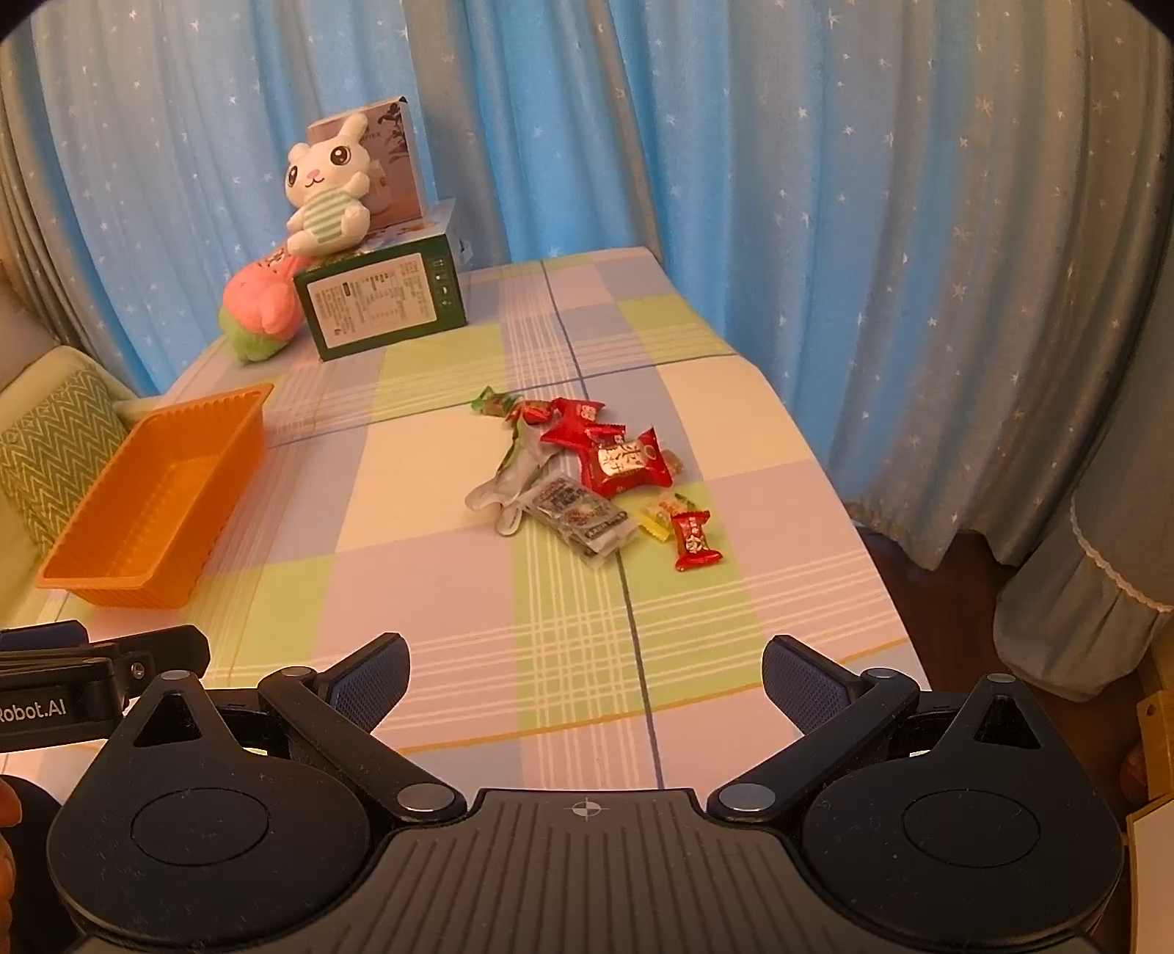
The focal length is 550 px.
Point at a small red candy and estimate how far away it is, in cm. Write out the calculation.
Pixel: (695, 551)
Endpoints: (687, 512), (700, 567)
Size in pixels = sqrt((700 - 687)^2 + (567 - 512)^2) = 57 px
True size ≈ 3.8 cm
Distance from the camera = focal length * true size / size in pixels = 550 * 3.8 / 57 = 36.7 cm
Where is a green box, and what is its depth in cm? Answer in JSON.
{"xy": [389, 289], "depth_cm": 61.5}
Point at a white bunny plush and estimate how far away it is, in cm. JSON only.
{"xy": [328, 180], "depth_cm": 54.3}
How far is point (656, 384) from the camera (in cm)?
52.4
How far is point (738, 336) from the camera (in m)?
1.007
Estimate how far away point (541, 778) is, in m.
0.272
